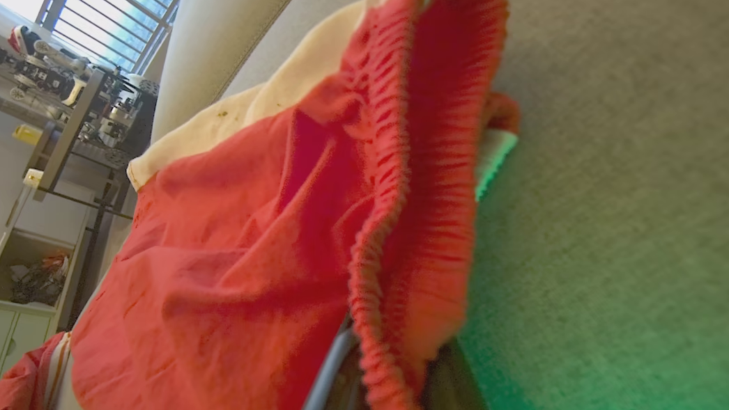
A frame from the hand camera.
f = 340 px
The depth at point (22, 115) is 2.8 m.
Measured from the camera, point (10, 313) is 1.8 m away.
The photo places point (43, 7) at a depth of 3.1 m.
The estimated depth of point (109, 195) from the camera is 2.8 m.
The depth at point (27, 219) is 2.1 m.
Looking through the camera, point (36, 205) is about 2.2 m away.
